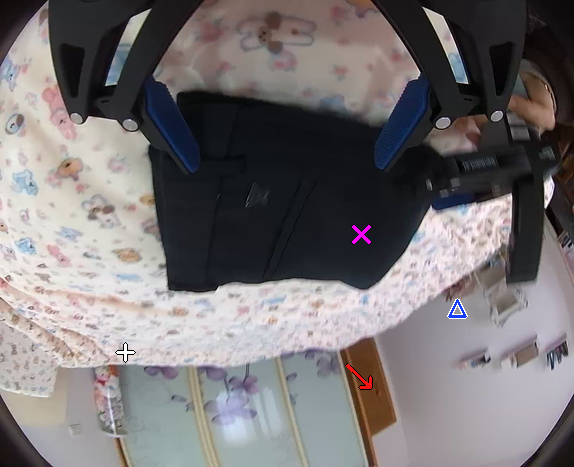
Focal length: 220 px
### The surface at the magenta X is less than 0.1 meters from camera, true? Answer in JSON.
{"answer": false}

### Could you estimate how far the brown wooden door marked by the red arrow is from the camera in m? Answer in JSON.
{"answer_m": 2.54}

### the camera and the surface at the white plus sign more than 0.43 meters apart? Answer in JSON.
{"answer": true}

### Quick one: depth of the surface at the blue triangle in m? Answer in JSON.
{"answer_m": 1.93}

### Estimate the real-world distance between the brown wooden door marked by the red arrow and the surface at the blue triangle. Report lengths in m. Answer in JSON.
{"answer_m": 1.71}

